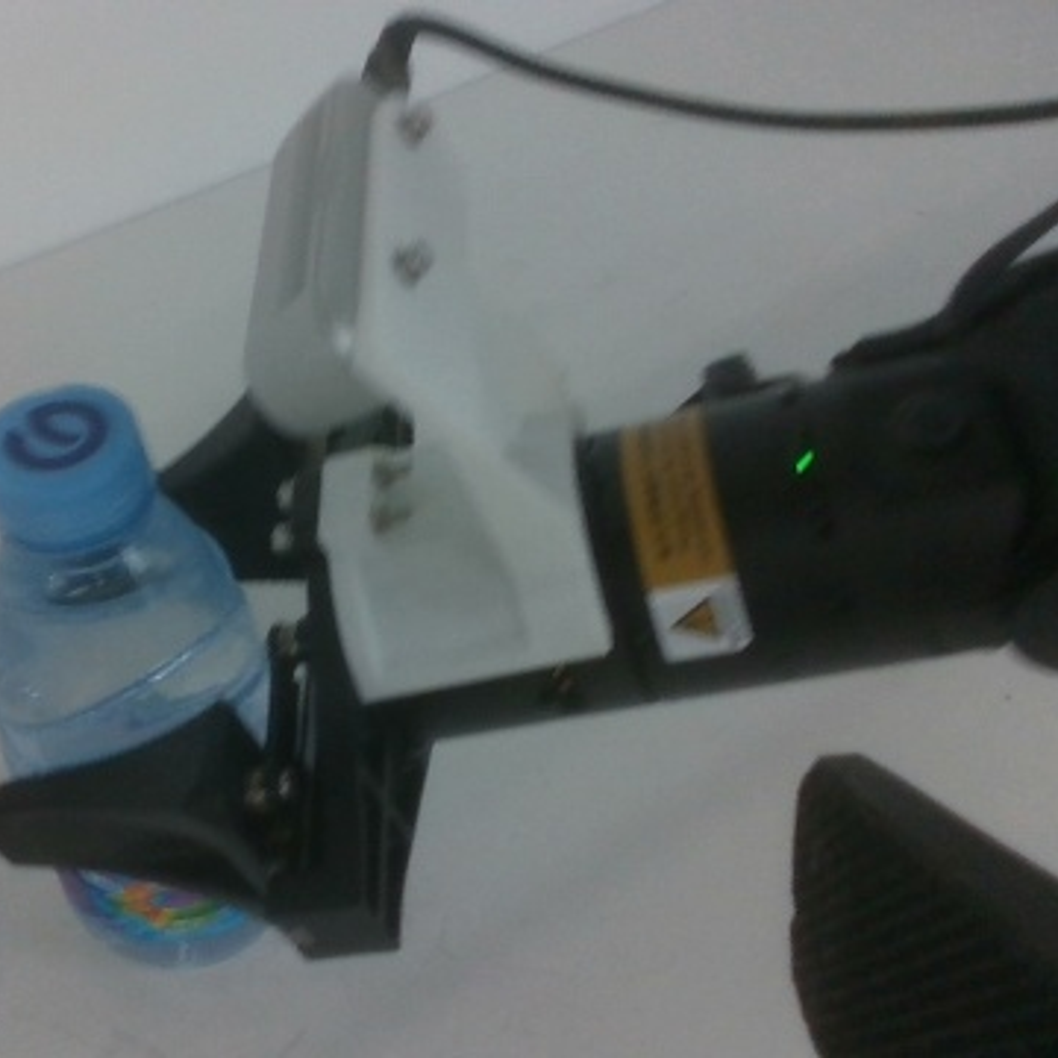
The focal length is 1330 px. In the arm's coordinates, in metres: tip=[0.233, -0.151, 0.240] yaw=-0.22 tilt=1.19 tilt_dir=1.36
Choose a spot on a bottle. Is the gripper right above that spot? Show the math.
Bottle: at (116, 706)
Spot straight below the gripper: below the image
Gap right in the image ≈ -0.058 m
Gap up in the image ≈ 0.108 m
Image right, in the arm's axes = (cos(yaw), sin(yaw)) = (cos(-0.22), sin(-0.22)) = (0.976, -0.218)
Image up, in the arm's axes = (-sin(yaw), cos(yaw)) = (0.218, 0.976)
Move = gap right · image right + gap up · image up = -0.058 · (0.976, -0.218) + 0.108 · (0.218, 0.976) = (-0.033, 0.118) m
Target = tip + move = (0.233, -0.151) + (-0.033, 0.118) = (0.200, -0.033) m
Length of the move = √((-0.033)² + 0.118²) = 0.123 m
Lined up (within 0.02 m)? 0.123 ≥ 0.02, so no
